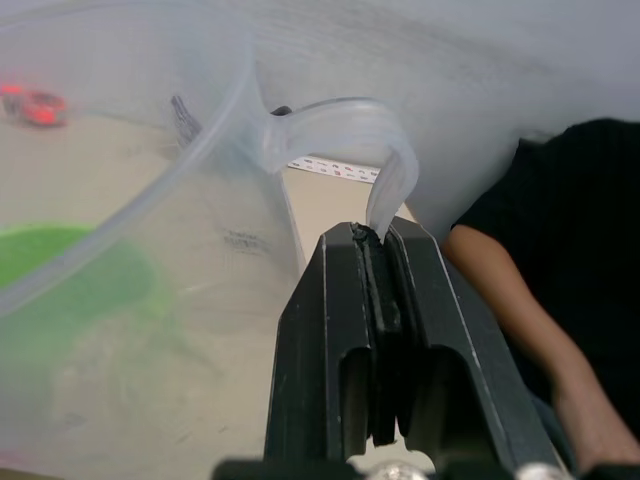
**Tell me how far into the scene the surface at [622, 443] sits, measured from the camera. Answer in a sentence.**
Relative to the camera, the surface at [622, 443] sits at a depth of 44.7 cm.

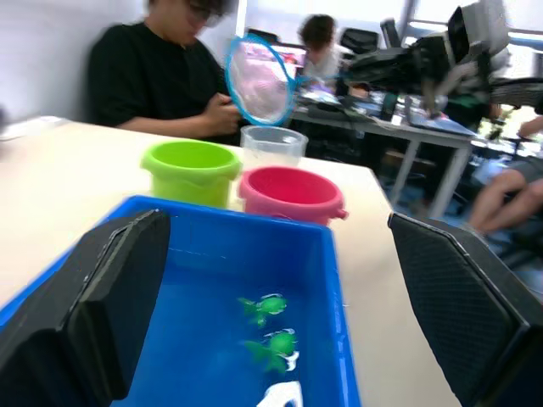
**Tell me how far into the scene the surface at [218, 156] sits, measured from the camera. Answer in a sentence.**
Relative to the camera, the surface at [218, 156] sits at a depth of 45.3 cm.

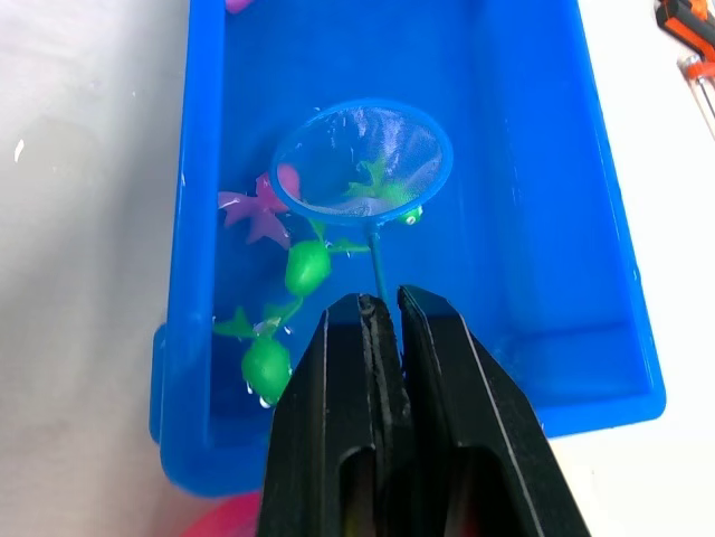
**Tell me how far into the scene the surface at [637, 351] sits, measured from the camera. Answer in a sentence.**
Relative to the camera, the surface at [637, 351] sits at a depth of 17.6 cm.

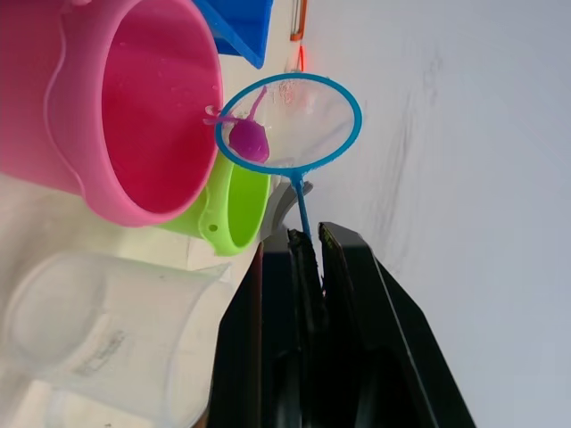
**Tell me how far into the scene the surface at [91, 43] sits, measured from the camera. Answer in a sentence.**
Relative to the camera, the surface at [91, 43] sits at a depth of 11.5 cm.

